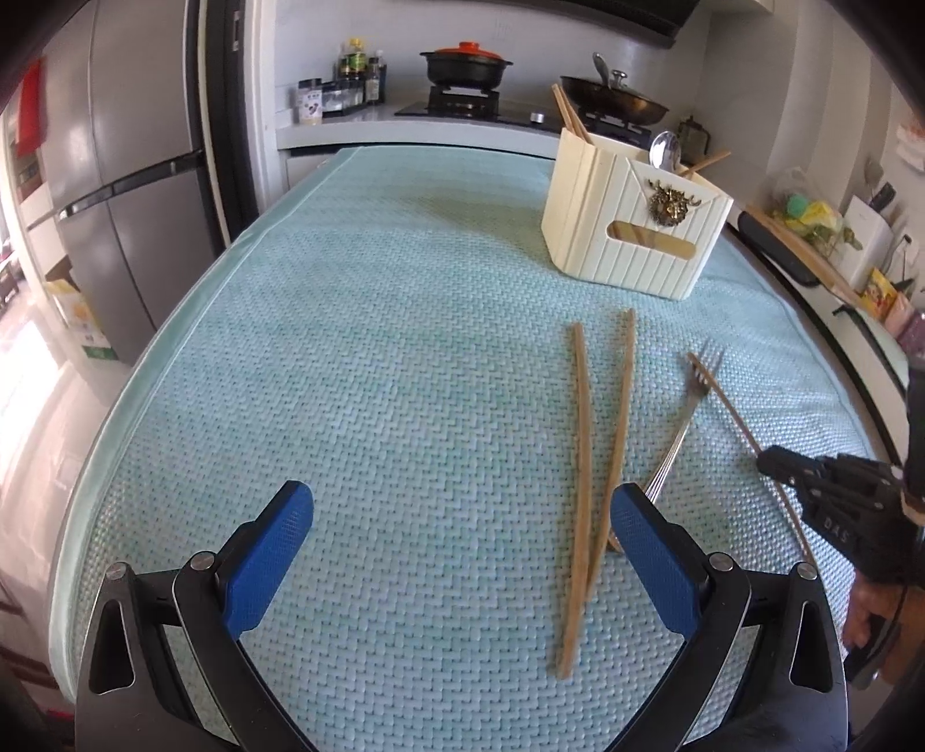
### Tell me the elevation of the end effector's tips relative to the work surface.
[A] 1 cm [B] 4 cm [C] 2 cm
[B]

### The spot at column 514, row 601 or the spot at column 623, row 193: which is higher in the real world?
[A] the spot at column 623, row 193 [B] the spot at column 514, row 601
[A]

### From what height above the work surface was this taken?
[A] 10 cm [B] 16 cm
[B]

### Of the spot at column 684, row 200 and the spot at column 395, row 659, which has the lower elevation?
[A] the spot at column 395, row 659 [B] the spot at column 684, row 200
[A]

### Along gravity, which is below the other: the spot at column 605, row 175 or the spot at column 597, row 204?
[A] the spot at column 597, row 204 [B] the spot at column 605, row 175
[A]

